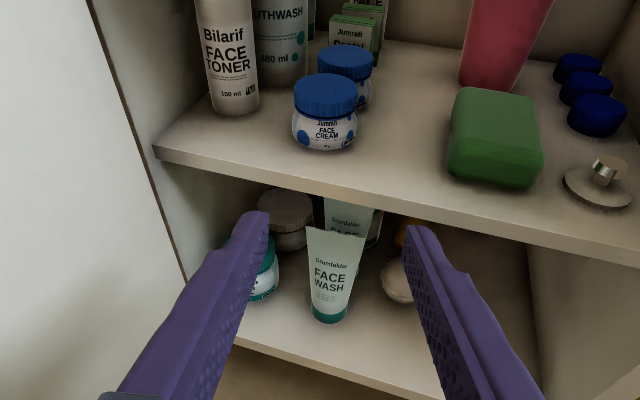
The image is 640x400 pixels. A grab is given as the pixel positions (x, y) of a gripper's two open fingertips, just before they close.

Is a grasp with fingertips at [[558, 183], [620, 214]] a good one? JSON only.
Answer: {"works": false, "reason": "slips"}

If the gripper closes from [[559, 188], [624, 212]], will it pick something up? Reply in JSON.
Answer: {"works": false, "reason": "slips"}

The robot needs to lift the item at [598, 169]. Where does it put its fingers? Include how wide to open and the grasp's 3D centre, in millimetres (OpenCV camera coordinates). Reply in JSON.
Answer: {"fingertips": [[568, 171], [629, 198]], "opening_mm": 43, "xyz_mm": [209, -12, 292]}

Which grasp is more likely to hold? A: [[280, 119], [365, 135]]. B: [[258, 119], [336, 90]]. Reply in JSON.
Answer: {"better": "A", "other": "slips"}

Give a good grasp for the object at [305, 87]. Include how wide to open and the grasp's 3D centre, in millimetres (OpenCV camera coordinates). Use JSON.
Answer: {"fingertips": [[280, 119], [368, 122]], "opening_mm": 75, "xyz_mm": [4, -67, 330]}

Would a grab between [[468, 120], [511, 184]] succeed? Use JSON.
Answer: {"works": false, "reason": "too_narrow"}

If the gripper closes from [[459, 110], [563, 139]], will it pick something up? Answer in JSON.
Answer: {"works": false, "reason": "finger_hits_object"}

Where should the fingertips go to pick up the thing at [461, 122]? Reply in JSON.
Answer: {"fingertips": [[435, 132], [545, 168]]}

